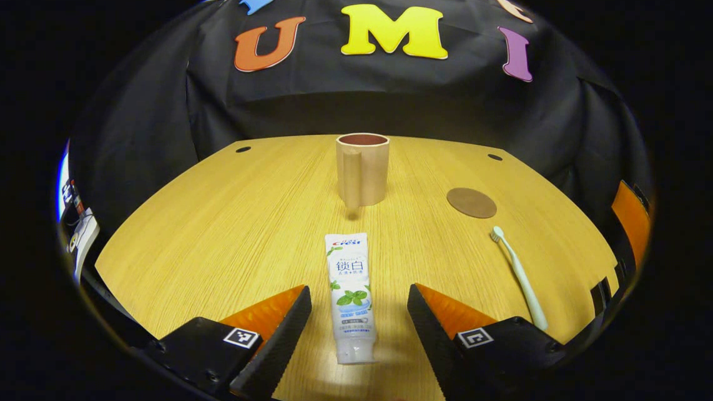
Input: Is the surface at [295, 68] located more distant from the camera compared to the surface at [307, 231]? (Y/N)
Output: Y
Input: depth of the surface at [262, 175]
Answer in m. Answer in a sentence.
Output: The camera is separated from the surface at [262, 175] by 0.373 metres.
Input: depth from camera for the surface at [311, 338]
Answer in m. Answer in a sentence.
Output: Seen from the camera, the surface at [311, 338] lies at a depth of 0.122 metres.
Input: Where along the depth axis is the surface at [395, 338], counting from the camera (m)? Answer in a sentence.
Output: The distance between the camera and the surface at [395, 338] comes out to 0.122 metres.
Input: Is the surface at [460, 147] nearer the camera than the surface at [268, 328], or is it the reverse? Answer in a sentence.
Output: Between the surface at [460, 147] and the surface at [268, 328], the one that comes first in depth is the surface at [268, 328].
